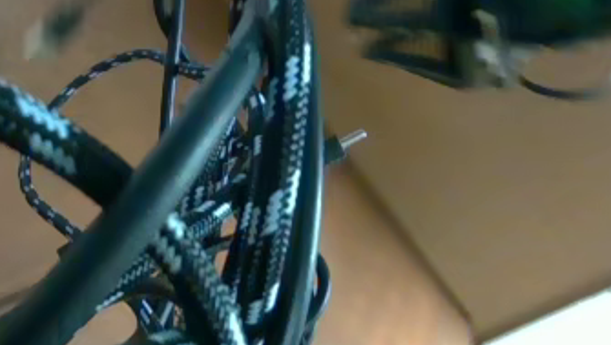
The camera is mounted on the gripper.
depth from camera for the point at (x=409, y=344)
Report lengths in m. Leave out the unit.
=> 0.737
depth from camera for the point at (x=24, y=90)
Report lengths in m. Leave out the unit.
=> 0.447
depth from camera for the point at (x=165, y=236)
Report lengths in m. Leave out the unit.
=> 0.069
